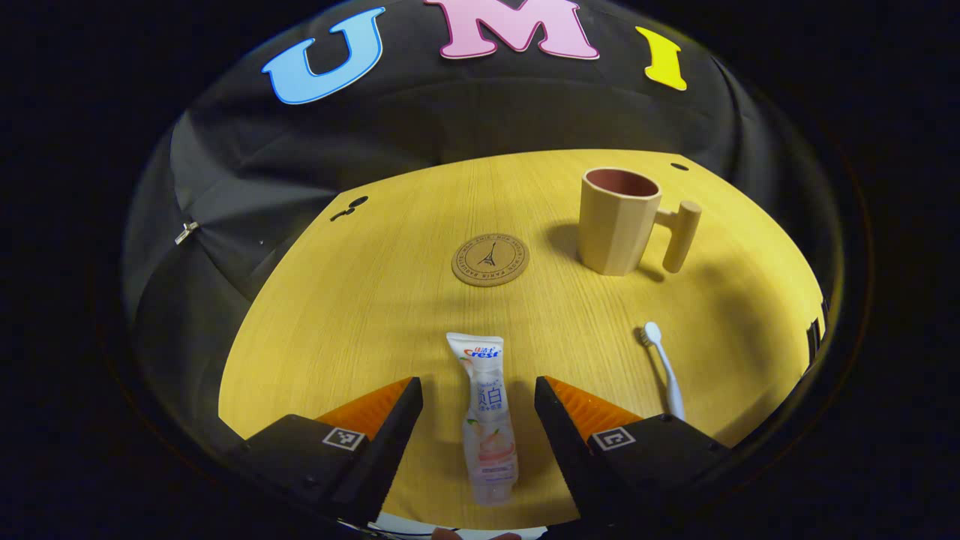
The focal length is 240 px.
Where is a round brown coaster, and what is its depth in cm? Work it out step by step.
Pixel: (491, 259)
Opposite edges: (453, 259), (528, 259)
Span in the image = 528 − 453 = 75 px
True span ≈ 8.7 cm
Depth = focal length × true span ÷ span in the image = 240 × 8.7 ÷ 75 = 27.8 cm
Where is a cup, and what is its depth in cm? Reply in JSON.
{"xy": [621, 211], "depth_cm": 16.3}
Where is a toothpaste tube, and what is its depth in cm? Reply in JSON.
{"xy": [478, 351], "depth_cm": 17.2}
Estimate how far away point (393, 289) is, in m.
0.27
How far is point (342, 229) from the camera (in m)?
0.41
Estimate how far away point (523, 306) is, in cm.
22.1
